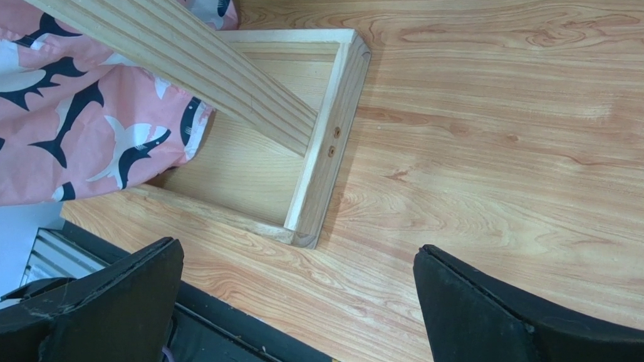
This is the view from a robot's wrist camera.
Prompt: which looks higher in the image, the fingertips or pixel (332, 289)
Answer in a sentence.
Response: The fingertips are higher in the image.

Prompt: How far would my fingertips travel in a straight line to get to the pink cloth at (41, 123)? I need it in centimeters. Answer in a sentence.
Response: The pink cloth at (41, 123) sits 42.6 cm from the gripper's fingertips.

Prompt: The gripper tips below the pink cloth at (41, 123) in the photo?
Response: Yes.

